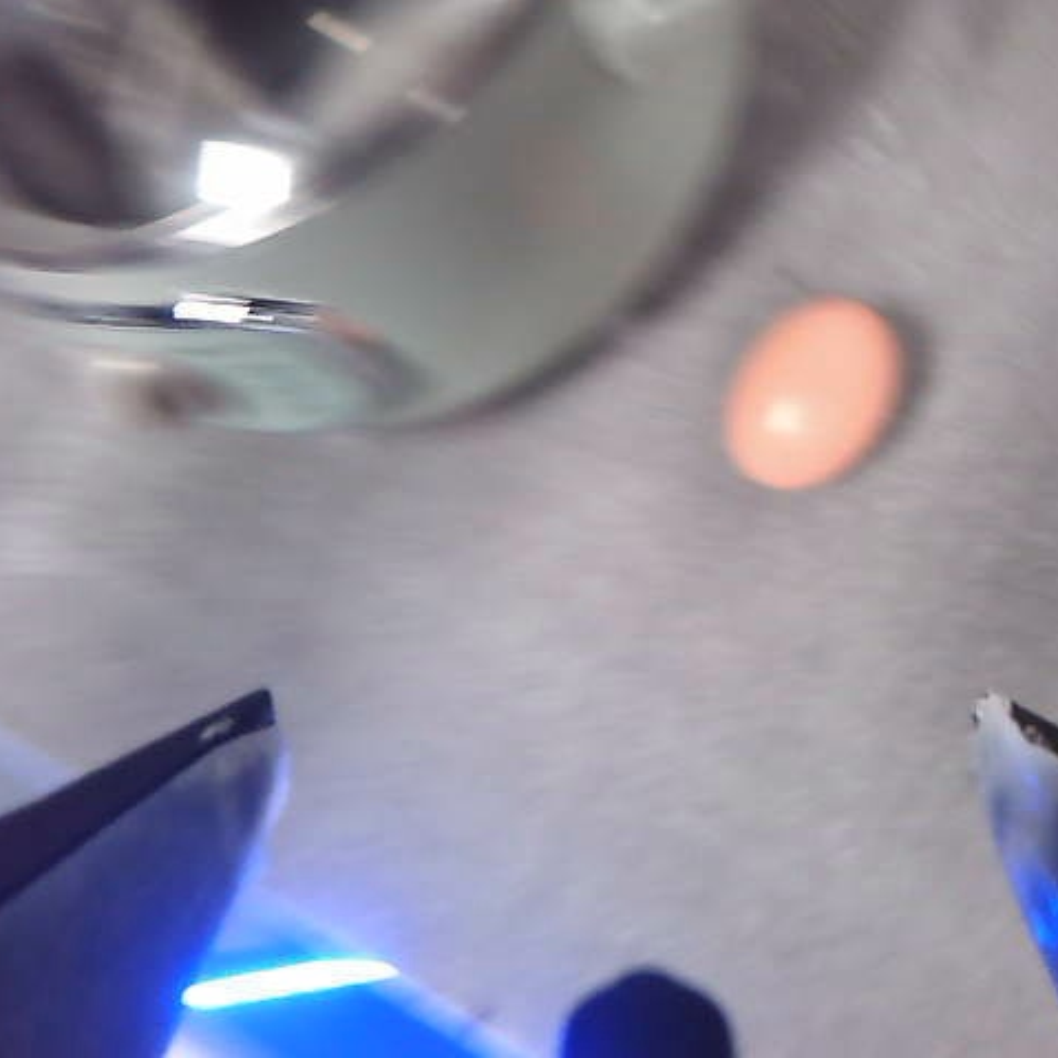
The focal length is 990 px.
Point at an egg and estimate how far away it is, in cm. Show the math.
Pixel: (811, 392)
Edges: (739, 469), (887, 321)
Apparent size = sqrt((887 - 739)**2 + (469 - 321)**2) = 209 px
Physical size ~ 6.0 cm
Depth = focal length * physical size / apparent size = 990 * 6.0 / 209 = 28.4 cm
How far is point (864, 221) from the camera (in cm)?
32.4
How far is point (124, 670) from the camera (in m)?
0.362
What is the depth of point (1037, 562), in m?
0.286
